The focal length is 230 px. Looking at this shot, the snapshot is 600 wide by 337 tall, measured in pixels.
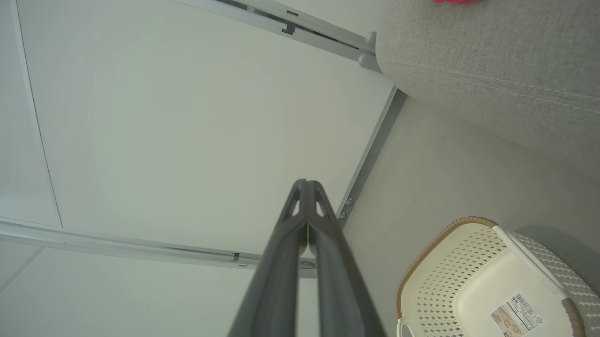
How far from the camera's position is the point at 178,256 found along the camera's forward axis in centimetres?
101.0

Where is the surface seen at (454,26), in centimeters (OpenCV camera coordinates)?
(16.0, -14.8, 23.0)

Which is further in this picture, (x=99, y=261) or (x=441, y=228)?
(x=99, y=261)

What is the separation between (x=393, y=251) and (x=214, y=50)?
2.807 feet

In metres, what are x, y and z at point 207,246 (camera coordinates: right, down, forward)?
(-0.424, 0.364, 1.069)

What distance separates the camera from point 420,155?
0.718 m

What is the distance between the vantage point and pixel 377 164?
945 millimetres

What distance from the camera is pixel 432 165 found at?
667 millimetres

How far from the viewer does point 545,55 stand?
0.152 metres

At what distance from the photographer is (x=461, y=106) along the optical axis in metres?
0.269

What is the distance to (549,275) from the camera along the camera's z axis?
252mm

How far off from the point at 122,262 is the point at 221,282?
1.324 ft

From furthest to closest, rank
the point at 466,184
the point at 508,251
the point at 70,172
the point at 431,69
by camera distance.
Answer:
the point at 70,172, the point at 466,184, the point at 508,251, the point at 431,69

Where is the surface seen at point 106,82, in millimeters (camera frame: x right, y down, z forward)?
(-609, -275, 706)

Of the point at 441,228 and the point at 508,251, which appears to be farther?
the point at 441,228

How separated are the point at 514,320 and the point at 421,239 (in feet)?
0.895

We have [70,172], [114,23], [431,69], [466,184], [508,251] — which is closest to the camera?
[431,69]

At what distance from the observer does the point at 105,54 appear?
0.671m

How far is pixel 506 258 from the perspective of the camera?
42.6 centimetres

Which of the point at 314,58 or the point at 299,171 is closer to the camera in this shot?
the point at 314,58

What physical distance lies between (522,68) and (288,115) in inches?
27.36

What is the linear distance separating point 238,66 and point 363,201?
71.1 centimetres

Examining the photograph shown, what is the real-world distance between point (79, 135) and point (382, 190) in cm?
110.1
